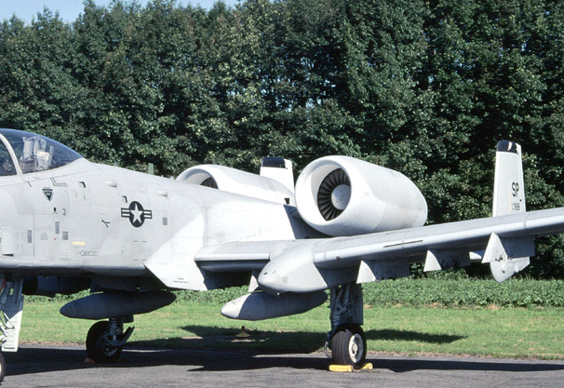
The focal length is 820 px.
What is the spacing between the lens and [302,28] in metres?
52.5

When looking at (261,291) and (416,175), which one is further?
(416,175)

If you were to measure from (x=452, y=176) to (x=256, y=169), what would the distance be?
1151 cm

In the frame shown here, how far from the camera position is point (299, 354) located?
18757 mm

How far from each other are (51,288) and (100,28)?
49264 mm

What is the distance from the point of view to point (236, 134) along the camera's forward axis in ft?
168

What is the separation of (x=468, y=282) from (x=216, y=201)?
23.1 m

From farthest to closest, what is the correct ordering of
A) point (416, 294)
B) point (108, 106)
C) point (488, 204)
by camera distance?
point (108, 106)
point (488, 204)
point (416, 294)

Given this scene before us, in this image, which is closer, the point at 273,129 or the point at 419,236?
the point at 419,236

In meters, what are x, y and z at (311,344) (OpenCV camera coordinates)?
(0.73, 3.73, 20.27)

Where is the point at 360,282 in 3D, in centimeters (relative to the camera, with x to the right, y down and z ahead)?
(143, 160, 1490)

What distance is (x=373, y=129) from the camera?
46.9 meters

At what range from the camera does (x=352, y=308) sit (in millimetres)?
15526

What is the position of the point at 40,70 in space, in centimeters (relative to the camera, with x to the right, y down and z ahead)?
(-1610, -824, 5525)

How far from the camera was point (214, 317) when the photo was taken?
2856 centimetres

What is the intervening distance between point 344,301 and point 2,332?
20.4 feet

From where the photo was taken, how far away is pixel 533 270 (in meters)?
44.0

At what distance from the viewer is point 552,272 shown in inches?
1690

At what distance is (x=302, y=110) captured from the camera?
49.2 m

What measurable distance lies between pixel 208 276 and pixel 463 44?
120 feet

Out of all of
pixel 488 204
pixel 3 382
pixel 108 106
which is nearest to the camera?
pixel 3 382

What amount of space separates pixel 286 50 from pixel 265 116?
5438mm

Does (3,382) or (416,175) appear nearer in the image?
(3,382)
